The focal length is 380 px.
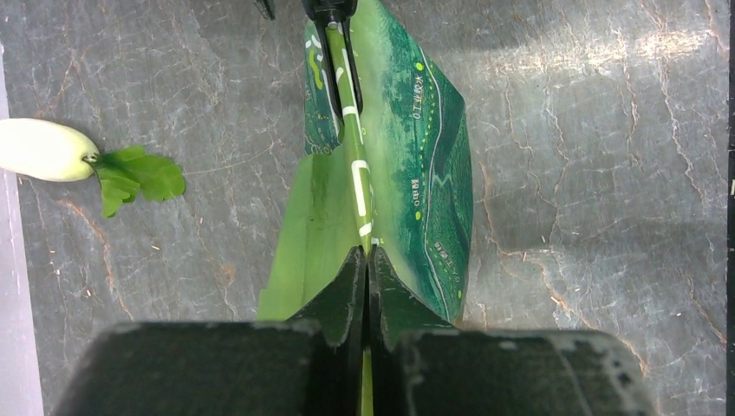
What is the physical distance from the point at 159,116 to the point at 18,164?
144 millimetres

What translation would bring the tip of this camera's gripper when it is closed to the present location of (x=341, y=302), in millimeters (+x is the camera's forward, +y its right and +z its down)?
(-59, -6, 4)

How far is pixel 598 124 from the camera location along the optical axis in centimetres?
30.2

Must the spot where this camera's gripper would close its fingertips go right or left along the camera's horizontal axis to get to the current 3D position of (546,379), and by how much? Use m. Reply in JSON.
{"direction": "right", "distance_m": 0.016}

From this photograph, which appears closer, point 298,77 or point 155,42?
point 298,77

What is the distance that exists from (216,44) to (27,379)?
45.5 centimetres

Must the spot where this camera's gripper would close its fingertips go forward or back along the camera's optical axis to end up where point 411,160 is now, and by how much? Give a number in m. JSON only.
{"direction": "forward", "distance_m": 0.046}

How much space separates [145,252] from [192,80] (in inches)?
7.50

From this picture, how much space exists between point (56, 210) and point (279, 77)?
0.307 m

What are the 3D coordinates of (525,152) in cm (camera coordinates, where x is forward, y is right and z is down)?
(31.5, 12.8, -4.8)

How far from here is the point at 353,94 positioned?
14.3 cm

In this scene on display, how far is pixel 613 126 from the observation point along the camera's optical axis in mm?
300

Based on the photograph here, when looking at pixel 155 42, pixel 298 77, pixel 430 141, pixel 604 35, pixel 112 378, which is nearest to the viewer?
pixel 112 378

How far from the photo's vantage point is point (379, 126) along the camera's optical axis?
0.187 m

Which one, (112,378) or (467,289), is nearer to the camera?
(112,378)

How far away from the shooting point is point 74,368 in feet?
1.425

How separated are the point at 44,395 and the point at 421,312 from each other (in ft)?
1.906

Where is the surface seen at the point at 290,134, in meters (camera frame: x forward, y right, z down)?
(0.357, -0.079, -0.071)

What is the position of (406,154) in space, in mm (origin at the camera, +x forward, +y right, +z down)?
(193, 17, -28)

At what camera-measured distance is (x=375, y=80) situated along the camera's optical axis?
0.190 metres

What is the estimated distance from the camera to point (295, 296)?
0.618ft

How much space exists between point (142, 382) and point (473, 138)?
320 mm

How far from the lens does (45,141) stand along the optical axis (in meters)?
0.366

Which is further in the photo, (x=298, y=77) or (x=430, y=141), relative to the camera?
(x=298, y=77)

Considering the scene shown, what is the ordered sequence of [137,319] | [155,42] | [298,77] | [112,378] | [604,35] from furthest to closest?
[137,319] → [155,42] → [298,77] → [604,35] → [112,378]

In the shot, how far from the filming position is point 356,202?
0.135 m

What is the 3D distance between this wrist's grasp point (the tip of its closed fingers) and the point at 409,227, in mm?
47
